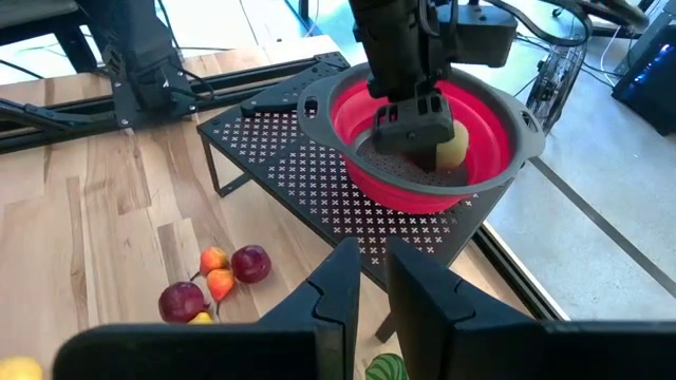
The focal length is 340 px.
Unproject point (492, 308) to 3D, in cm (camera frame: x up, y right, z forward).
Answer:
(-2.2, 2.7, 6.2)

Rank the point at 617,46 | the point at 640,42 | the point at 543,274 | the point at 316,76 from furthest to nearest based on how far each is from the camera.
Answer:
the point at 617,46 → the point at 640,42 → the point at 543,274 → the point at 316,76

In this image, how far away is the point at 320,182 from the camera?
374mm

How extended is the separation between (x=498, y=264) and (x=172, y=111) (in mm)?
572

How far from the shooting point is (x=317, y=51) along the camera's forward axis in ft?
2.553

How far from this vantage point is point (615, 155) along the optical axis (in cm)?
199.7

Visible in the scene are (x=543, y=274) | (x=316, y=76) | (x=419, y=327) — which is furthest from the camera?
(x=543, y=274)

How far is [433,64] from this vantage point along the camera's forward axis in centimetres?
26.4

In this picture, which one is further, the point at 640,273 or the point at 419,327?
the point at 640,273

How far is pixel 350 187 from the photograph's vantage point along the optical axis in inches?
14.70

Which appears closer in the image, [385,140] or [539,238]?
[385,140]

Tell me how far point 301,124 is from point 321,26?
2.593 m

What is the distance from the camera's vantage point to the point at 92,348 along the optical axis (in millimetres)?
34

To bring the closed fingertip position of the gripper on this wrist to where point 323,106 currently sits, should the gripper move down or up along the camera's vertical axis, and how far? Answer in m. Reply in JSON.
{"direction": "up", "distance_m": 0.098}

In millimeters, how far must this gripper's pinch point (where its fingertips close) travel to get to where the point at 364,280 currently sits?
359

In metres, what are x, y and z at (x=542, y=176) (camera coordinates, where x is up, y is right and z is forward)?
(0.069, 1.056, 1.819)

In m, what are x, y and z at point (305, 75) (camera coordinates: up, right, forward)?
(0.166, -0.057, 0.494)

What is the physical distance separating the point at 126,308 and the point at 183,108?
13.29 inches

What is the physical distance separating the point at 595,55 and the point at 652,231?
176.4cm

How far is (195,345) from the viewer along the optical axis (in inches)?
1.35

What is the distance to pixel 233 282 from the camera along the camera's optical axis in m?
0.419

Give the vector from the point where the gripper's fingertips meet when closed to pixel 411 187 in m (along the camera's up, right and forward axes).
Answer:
(0.020, 0.043, 0.165)

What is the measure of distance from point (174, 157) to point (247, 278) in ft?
0.859

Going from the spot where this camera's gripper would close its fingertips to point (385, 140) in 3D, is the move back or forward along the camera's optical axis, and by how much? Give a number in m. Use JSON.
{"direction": "forward", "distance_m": 0.130}

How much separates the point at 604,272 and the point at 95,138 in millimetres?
1869

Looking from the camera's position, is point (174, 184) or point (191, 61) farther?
point (191, 61)

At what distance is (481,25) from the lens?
9.77 inches
